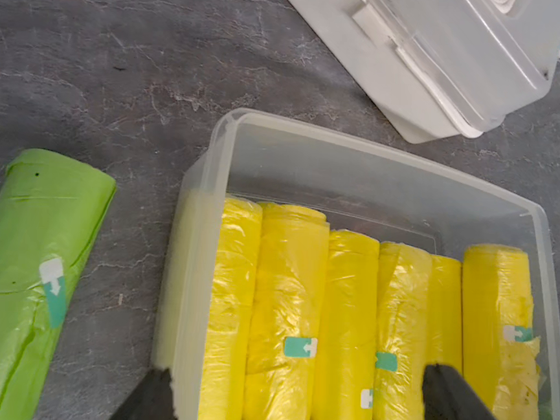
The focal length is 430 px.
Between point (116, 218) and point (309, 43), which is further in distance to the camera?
point (309, 43)

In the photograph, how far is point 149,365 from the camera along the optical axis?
265 millimetres

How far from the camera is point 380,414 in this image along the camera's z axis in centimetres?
30.1

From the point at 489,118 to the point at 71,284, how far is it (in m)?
0.309

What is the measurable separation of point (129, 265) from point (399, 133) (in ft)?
0.869

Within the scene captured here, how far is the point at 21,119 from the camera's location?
0.812 feet

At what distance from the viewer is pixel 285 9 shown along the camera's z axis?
1.166ft

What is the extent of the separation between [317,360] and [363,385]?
34 mm

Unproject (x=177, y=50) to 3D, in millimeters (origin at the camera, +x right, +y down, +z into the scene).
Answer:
(-73, -108, 300)

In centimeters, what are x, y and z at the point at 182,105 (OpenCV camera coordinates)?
(-6.7, -7.0, 29.9)

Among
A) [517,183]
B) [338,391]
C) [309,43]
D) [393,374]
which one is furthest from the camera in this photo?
[517,183]

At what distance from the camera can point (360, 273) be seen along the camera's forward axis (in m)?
0.302

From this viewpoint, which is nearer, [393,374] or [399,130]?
[393,374]

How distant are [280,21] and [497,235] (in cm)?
25.2

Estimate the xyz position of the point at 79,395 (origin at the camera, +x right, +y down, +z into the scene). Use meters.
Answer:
(-0.107, 0.091, 0.252)

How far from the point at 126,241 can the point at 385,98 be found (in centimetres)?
24.2

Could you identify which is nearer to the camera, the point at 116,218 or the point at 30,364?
the point at 30,364

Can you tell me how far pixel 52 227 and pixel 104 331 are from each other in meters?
0.076

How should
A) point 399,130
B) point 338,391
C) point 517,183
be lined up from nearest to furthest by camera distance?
1. point 338,391
2. point 399,130
3. point 517,183

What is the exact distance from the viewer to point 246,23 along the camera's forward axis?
333 millimetres

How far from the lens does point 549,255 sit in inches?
13.66

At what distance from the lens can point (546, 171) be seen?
0.548 m

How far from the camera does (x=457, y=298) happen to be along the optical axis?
355mm
